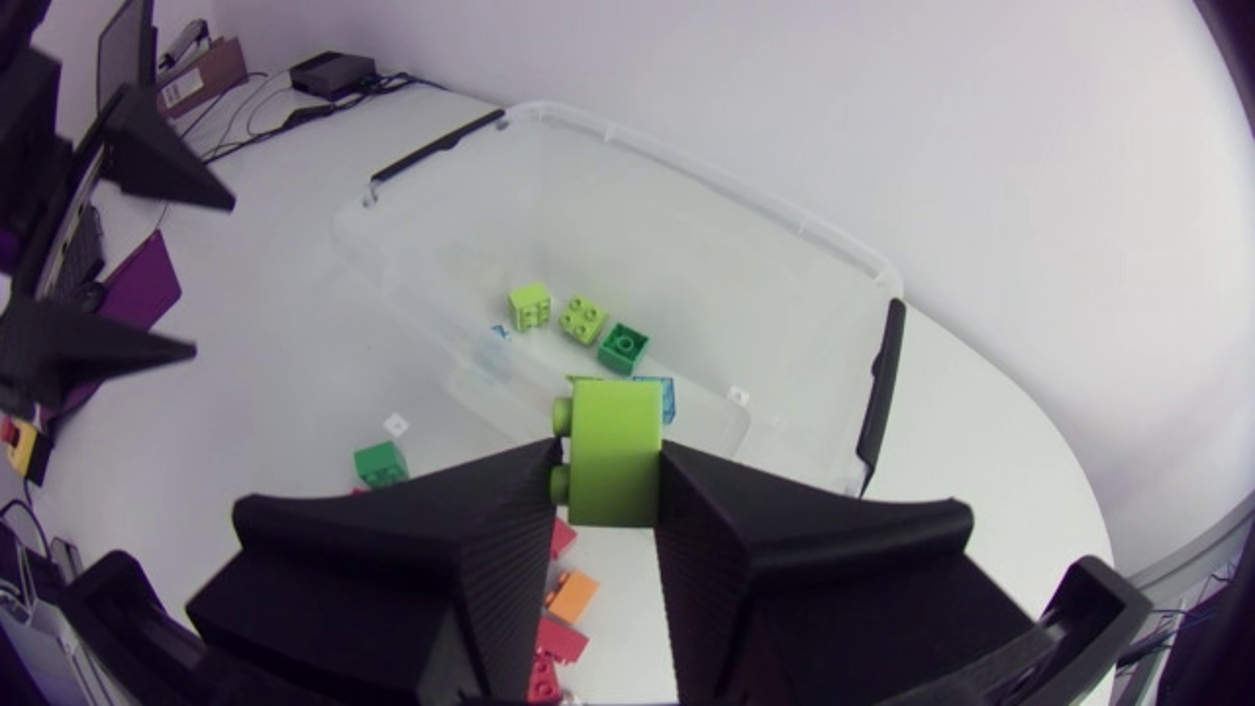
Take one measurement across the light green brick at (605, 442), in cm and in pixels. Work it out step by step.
True size ≈ 3.0 cm
Edges: (601, 527), (609, 378)
Apparent size = √((609 - 601)² + (527 - 378)²) = 149 px
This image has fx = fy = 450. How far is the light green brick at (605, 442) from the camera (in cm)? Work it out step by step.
Depth = focal length × true size / apparent size = 450 × 3.0 / 149 = 9.1 cm
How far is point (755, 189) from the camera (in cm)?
25.2
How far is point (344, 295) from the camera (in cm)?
39.0
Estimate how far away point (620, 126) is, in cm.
27.7
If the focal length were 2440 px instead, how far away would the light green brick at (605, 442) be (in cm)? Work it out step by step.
Depth = focal length × true size / apparent size = 2440 × 3.0 / 149 = 49.1 cm
